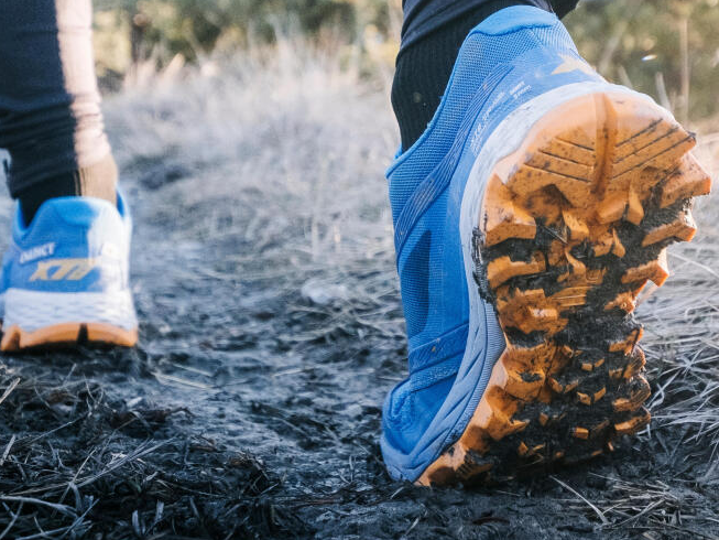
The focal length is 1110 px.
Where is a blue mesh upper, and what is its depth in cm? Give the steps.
Position in the image: (445, 187)
Opposite edges: (389, 442), (516, 6)
Apparent span = sqrt((516 - 389)^2 + (442 - 6)^2) = 454 px
Real span ≈ 20.2 cm
Distance = focal length * real span / apparent span = 1110 * 20.2 / 454 = 49.4 cm
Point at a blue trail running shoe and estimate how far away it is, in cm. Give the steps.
Position in the image: (527, 259)
Opposite edges: (492, 474), (564, 30)
Apparent span = sqrt((564 - 492)^2 + (474 - 30)^2) = 450 px
Real span ≈ 18.6 cm
Distance = focal length * real span / apparent span = 1110 * 18.6 / 450 = 45.9 cm
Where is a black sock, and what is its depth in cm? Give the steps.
Position in the image: (428, 73)
Opposite edges: (399, 148), (502, 1)
Apparent span = sqrt((502 - 399)^2 + (148 - 1)^2) = 179 px
Real span ≈ 8.2 cm
Distance = focal length * real span / apparent span = 1110 * 8.2 / 179 = 50.8 cm
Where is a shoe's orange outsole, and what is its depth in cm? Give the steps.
Position in the image: (574, 281)
Opposite edges: (518, 472), (629, 95)
Apparent span = sqrt((629 - 518)^2 + (472 - 95)^2) = 393 px
Real span ≈ 16.0 cm
Distance = focal length * real span / apparent span = 1110 * 16.0 / 393 = 45.2 cm
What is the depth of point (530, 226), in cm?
43.4
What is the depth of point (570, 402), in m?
0.474
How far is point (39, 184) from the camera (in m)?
0.679
